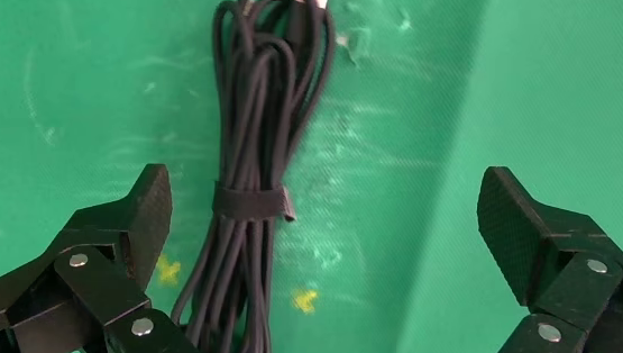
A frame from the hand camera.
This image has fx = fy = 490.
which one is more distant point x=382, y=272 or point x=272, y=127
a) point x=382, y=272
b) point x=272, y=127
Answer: a)
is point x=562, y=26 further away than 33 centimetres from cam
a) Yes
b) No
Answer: b)
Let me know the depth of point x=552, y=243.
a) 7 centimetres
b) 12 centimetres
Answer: b)
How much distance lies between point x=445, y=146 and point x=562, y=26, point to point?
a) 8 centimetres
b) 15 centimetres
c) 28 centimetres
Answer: a)
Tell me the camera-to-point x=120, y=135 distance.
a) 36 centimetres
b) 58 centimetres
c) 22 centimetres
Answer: c)
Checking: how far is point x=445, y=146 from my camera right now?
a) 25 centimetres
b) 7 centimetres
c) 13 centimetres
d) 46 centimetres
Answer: a)
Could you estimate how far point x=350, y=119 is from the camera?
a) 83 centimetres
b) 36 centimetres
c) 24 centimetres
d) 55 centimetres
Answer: c)
